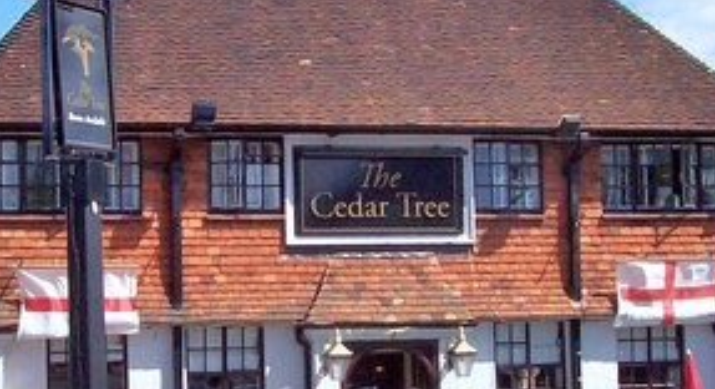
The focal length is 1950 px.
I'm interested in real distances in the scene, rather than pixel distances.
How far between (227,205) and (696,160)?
7.15 meters

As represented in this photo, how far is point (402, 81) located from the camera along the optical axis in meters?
28.1

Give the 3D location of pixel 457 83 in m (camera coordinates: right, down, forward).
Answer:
(1.43, -1.60, 28.26)

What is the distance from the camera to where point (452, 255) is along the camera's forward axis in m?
27.7

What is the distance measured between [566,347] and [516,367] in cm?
77

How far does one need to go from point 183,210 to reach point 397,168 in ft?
10.3

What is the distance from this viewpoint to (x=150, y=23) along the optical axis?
2796 centimetres

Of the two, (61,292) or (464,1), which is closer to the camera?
(61,292)

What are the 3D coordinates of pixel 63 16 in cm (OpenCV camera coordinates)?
(-239, -145, 1574)

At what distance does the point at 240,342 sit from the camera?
26.6 metres

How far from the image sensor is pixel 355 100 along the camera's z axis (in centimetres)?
2738

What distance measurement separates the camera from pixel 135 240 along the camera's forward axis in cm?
2638

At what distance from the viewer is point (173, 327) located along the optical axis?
85.7 feet

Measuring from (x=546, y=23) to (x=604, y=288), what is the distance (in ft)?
14.7

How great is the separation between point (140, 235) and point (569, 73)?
7.03 m

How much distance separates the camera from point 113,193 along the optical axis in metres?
26.4

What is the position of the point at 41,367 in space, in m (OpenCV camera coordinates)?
(-4.20, 2.30, 25.68)

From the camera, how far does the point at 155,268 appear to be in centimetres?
2632

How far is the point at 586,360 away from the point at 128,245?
22.2ft

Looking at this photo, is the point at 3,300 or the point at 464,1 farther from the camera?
the point at 464,1
